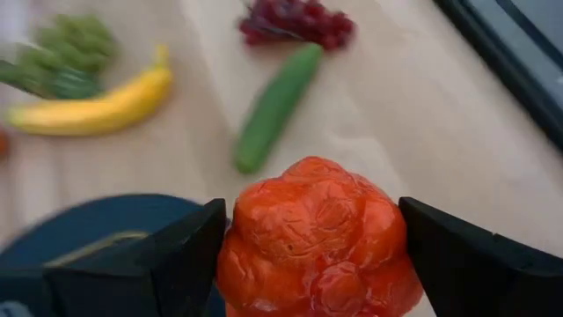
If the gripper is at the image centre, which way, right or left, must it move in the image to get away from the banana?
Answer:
right
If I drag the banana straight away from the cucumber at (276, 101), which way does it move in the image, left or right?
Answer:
left
